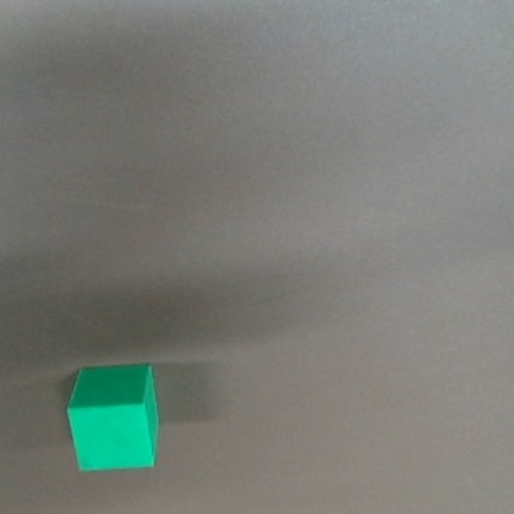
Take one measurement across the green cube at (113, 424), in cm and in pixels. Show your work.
Actual size ≈ 4.8 cm
Endpoints: (109, 365), (117, 470)
Apparent size = √((117 − 109)² + (470 − 365)²) = 105 px
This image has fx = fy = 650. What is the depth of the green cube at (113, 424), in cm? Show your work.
Distance = focal length × actual size ÷ apparent size = 650 × 4.8 ÷ 105 = 29.7 cm
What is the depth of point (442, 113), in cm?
26.4
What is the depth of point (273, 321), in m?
0.30
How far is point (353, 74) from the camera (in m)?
0.26
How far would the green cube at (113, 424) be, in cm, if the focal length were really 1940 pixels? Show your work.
Distance = focal length × actual size ÷ apparent size = 1940 × 4.8 ÷ 105 = 88.7 cm
